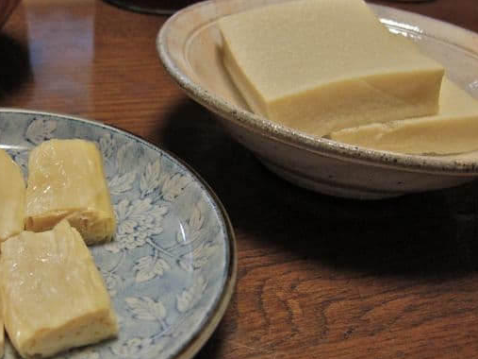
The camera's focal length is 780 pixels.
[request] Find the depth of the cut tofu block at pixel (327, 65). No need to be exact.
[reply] Around 29 centimeters
